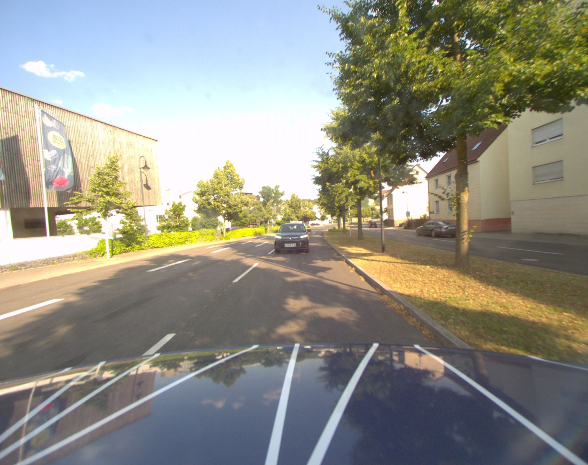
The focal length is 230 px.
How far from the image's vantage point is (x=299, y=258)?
1101cm

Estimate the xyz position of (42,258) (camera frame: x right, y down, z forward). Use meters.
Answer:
(-13.61, 1.41, 12.85)

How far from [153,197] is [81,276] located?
1143cm

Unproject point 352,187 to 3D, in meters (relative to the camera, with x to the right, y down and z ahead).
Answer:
(3.60, -2.73, 14.13)

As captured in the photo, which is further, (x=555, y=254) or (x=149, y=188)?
(x=149, y=188)

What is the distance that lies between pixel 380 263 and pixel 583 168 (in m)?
15.4

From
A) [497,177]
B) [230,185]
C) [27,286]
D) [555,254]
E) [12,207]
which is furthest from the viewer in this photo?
[230,185]

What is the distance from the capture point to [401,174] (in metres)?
15.0

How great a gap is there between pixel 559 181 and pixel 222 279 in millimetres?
21271

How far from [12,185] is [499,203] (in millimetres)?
34129

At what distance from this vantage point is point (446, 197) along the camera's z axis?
5892mm

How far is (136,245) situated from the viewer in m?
16.2

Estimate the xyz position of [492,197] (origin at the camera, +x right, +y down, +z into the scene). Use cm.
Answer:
(1822, -325, 2096)

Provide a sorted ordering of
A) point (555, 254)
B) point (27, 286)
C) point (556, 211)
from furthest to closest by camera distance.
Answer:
point (556, 211)
point (555, 254)
point (27, 286)

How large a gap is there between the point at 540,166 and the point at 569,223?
4.23m

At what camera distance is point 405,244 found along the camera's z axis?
1599 cm

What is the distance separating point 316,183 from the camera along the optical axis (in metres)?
18.6

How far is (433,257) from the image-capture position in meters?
9.17

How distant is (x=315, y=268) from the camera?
8621 millimetres

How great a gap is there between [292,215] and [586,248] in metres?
52.4

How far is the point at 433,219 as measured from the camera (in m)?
29.5

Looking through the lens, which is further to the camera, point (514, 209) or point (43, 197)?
point (514, 209)

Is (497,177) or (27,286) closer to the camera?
(27,286)
